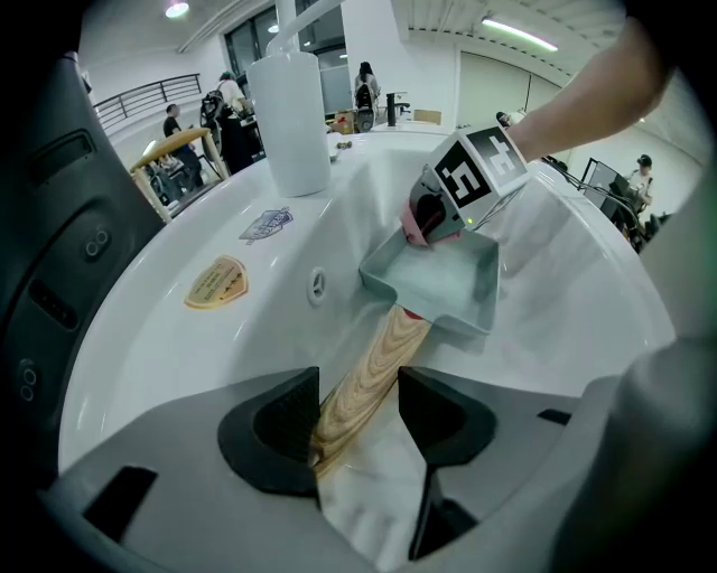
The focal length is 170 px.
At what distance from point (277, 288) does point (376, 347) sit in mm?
76

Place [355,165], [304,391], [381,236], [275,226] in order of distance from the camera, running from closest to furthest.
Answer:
[304,391] → [275,226] → [355,165] → [381,236]

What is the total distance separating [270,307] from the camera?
77 mm

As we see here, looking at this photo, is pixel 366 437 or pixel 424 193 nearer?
pixel 366 437

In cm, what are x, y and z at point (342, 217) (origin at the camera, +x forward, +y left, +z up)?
(14.4, 1.6, 6.2)

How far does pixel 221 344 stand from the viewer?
59 mm

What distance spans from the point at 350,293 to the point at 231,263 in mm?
113

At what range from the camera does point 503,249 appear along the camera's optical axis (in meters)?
0.26

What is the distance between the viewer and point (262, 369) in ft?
0.23

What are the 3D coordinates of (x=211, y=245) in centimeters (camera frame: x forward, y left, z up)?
(9.8, 10.8, 3.0)

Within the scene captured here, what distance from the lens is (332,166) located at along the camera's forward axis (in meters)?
0.18

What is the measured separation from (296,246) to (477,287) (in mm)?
240

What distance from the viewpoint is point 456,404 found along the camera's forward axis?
47 mm

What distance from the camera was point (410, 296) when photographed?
0.548 feet

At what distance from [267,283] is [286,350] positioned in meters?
0.04

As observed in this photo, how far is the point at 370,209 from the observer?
0.738ft

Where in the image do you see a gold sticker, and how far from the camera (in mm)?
[215,283], 77 mm

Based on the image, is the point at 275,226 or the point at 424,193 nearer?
the point at 275,226
